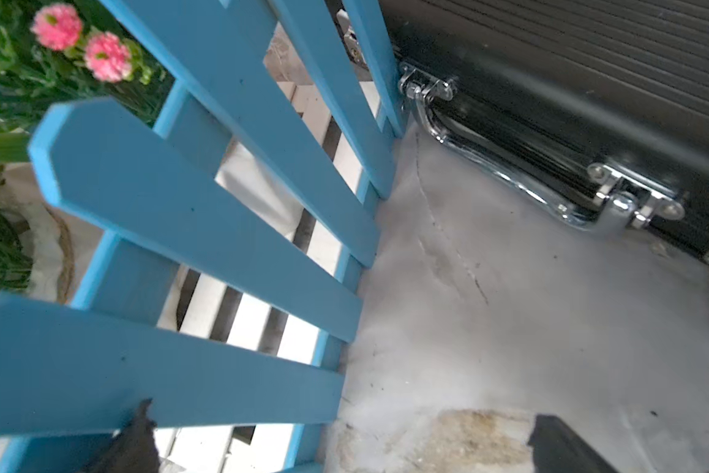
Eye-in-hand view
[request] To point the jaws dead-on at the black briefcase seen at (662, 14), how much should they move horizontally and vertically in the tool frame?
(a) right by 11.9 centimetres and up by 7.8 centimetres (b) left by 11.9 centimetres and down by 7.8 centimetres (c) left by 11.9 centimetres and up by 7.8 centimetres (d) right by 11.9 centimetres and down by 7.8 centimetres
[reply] a
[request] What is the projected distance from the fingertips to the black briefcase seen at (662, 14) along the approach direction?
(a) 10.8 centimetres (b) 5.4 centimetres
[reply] a
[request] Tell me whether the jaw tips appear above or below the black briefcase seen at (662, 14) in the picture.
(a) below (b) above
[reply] a
